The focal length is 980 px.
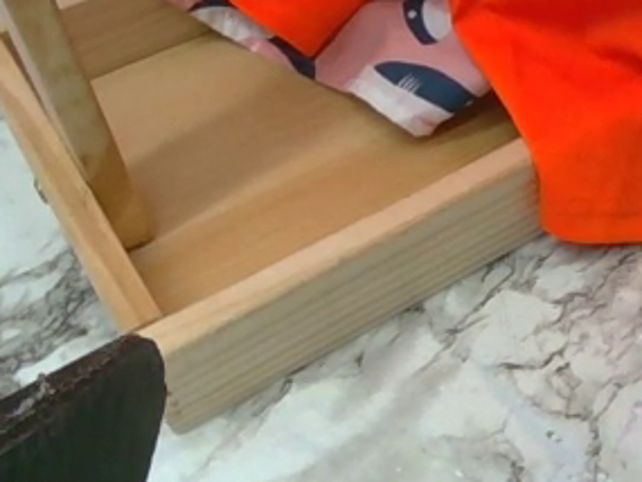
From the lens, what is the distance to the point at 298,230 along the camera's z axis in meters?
0.46

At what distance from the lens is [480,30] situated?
44.9 cm

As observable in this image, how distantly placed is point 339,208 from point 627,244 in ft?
0.44

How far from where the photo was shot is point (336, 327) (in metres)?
0.41

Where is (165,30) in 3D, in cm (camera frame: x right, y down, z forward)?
(-8.1, -11.4, 54.9)

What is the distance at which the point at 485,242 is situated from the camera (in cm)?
42.2

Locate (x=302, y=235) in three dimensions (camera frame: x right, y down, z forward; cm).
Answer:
(-0.6, -0.3, 45.6)

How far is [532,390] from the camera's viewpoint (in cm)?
39.2

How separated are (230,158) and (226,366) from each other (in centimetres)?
13.8

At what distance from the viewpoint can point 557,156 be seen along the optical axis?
0.40 meters

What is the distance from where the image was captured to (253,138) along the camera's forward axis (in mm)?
502

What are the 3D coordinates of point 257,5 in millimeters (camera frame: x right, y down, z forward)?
(-30, -122, 519)

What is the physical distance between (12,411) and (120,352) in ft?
0.08

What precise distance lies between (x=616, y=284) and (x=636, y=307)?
0.047 feet

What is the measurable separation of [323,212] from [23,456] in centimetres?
35.7

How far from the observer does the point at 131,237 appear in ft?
1.50

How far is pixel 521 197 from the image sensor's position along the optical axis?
414mm

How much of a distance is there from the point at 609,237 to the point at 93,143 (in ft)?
0.72
